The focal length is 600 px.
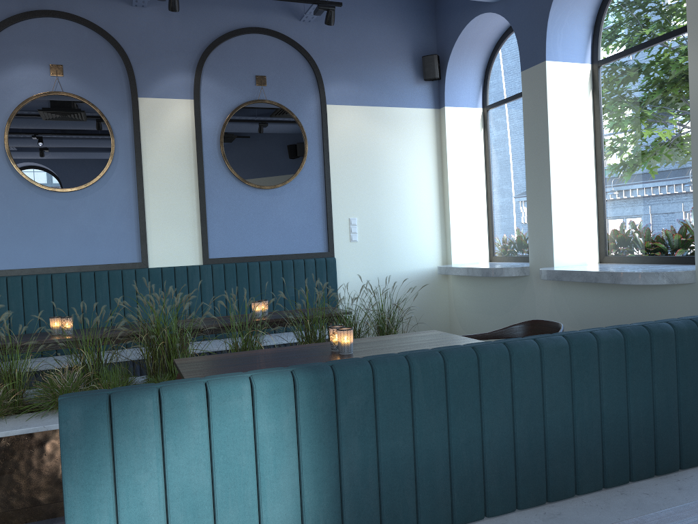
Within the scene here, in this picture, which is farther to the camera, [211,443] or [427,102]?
[427,102]

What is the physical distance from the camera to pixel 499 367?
69.3 inches

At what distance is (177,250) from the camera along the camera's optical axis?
5550mm

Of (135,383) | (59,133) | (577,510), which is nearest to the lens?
(577,510)

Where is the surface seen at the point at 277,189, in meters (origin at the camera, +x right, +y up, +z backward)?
(-0.70, 0.71, -5.89)

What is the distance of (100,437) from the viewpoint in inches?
54.0

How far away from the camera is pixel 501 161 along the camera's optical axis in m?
6.38

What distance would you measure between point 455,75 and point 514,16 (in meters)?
1.21

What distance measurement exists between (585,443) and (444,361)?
0.57 m

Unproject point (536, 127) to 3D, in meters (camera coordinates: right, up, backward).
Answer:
(1.57, 1.13, -5.08)

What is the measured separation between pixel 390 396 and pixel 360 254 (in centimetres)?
459

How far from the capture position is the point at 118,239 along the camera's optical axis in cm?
537

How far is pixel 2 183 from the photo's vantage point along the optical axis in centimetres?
503

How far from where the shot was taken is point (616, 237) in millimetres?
4979

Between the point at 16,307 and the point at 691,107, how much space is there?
5.20 m

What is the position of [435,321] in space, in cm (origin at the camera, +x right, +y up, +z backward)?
(94, -64, -653)

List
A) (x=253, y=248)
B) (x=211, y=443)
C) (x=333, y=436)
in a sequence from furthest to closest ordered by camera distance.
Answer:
(x=253, y=248) → (x=333, y=436) → (x=211, y=443)

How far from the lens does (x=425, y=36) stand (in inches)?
254

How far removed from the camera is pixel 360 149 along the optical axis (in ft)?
20.3

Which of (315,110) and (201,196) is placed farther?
(315,110)

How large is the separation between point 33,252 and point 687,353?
4923mm

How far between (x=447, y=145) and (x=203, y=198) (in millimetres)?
2624

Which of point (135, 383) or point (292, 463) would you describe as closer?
point (292, 463)
